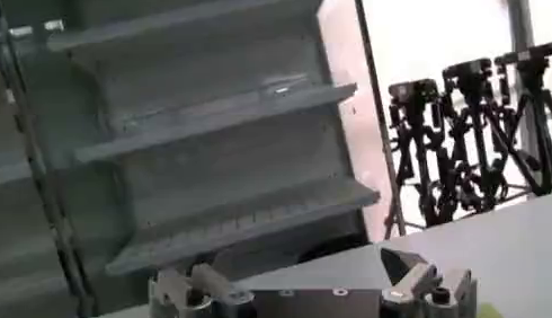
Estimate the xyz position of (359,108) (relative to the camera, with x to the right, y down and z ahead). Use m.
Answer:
(0.365, -0.217, 1.610)

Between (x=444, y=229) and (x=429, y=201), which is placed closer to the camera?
(x=444, y=229)

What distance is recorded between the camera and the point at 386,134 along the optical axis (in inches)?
43.39

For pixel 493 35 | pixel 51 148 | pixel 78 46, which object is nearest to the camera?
pixel 51 148

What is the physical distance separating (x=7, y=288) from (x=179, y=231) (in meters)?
0.546

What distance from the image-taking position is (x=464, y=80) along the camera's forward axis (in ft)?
4.626

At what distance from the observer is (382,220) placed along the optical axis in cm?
161.6

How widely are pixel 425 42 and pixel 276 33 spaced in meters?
0.765

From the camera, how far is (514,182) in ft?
5.343

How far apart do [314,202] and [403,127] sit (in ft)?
1.541

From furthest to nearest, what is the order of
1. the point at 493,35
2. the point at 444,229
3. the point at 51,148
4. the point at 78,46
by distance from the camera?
the point at 493,35 → the point at 78,46 → the point at 51,148 → the point at 444,229

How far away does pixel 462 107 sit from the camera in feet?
4.785

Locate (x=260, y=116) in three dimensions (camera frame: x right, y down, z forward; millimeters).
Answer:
(-46, -130, 1153)

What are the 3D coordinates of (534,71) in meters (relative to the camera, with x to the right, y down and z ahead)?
(1.010, -0.341, 1.424)

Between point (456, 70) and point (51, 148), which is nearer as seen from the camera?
point (51, 148)

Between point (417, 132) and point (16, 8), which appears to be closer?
point (16, 8)

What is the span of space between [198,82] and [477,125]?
110.5cm

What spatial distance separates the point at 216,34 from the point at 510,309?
4.187 ft

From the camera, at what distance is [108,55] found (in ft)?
4.320

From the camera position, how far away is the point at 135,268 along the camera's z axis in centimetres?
115.5

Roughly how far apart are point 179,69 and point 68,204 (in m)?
0.689

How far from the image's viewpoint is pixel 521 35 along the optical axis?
1840 mm

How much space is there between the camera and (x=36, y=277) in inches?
46.84
